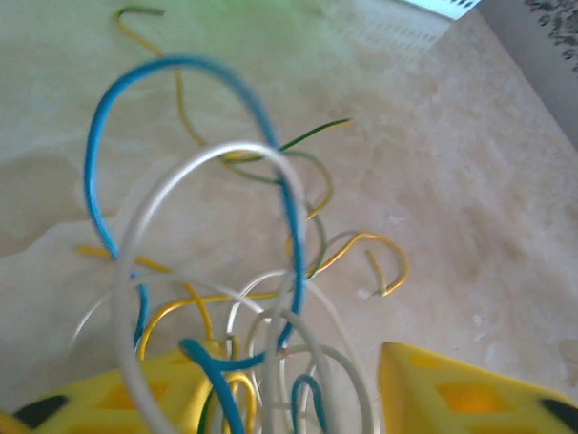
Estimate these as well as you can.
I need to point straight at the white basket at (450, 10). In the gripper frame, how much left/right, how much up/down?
right 15.6 centimeters, up 10.2 centimeters

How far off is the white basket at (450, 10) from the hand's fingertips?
approx 42.4 centimeters

